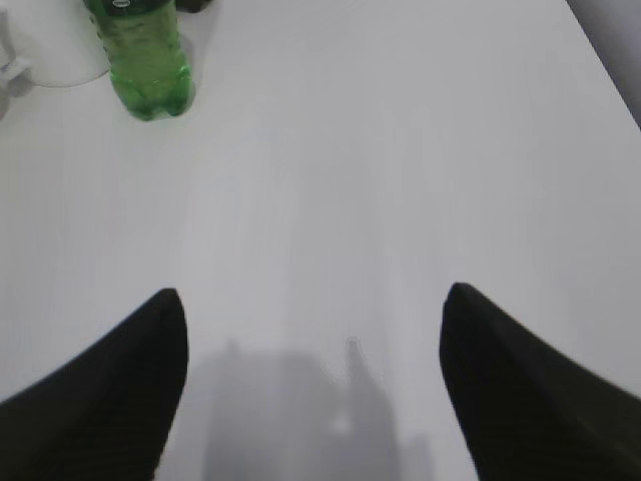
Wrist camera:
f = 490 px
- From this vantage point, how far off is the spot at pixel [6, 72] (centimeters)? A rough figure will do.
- 32 cm from the camera.
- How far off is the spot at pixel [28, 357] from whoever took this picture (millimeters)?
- Estimated at 248 mm.
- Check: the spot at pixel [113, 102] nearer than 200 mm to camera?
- No
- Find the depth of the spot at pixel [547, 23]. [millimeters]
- It's 428 mm away.
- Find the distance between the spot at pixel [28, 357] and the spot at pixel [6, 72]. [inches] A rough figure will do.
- Around 7 in, point to point.
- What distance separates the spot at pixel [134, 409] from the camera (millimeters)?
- Its depth is about 84 mm.
